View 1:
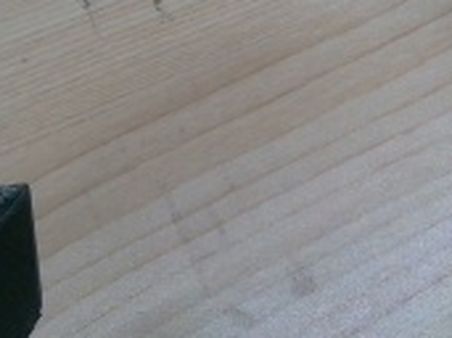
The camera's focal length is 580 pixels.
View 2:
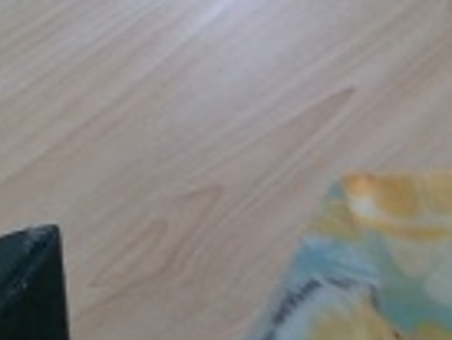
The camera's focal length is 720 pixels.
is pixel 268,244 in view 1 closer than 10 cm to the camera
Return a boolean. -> false
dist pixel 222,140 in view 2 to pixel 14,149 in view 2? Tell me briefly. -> Looks like 8.6 cm.
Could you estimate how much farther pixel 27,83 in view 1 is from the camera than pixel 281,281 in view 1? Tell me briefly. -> About 4.0 cm further away.
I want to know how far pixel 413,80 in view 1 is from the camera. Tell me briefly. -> Depth: 15.6 cm.
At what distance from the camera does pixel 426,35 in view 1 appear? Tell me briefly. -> Looks like 16.3 cm.
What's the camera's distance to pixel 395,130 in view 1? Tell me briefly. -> 14.9 cm, roughly.
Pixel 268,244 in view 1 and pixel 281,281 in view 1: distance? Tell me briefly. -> Somewhere around 1.0 cm.
